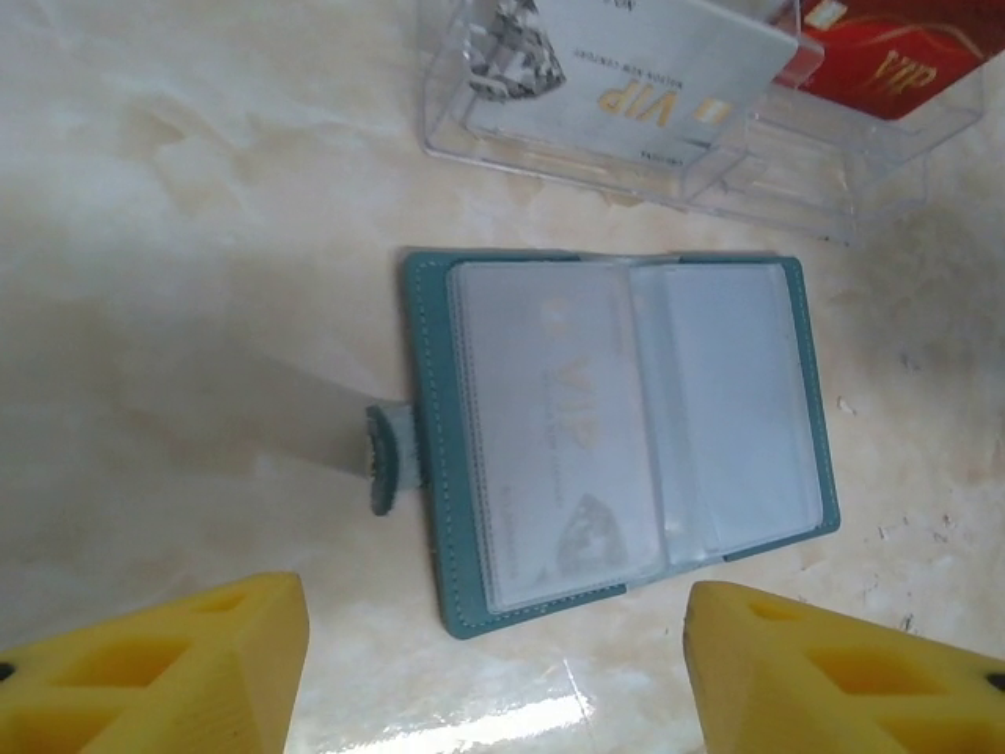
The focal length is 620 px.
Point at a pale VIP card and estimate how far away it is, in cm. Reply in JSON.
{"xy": [550, 424], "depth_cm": 17.5}
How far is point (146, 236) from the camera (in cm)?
14.3
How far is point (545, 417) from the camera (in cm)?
17.4
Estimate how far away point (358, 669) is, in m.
0.15
